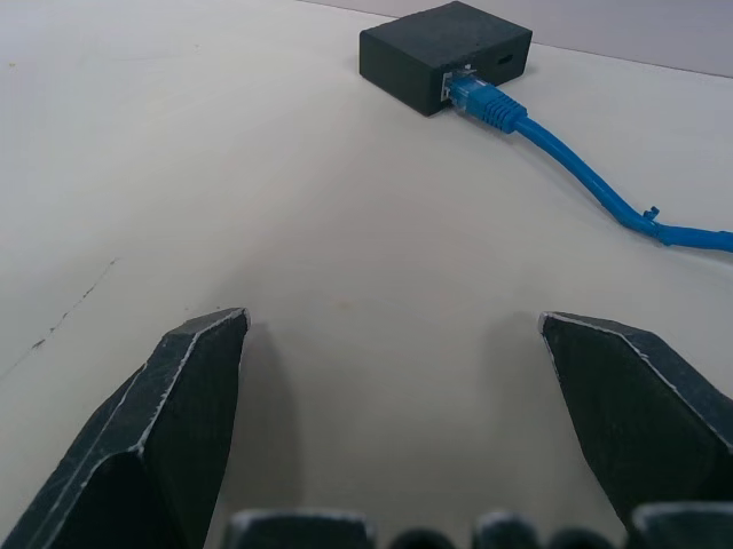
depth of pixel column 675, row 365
Pixel column 675, row 365 has a depth from the camera of 0.067 metres.
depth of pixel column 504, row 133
Pixel column 504, row 133 has a depth from the camera of 0.163 metres.
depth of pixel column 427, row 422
Pixel column 427, row 422 has a depth from the camera of 0.092 metres.
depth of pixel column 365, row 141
Pixel column 365, row 141 has a depth from the camera of 0.162 metres.
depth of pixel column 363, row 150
Pixel column 363, row 150 has a depth from the camera of 0.158 metres.
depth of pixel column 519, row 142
Pixel column 519, row 142 has a depth from the camera of 0.158 metres.
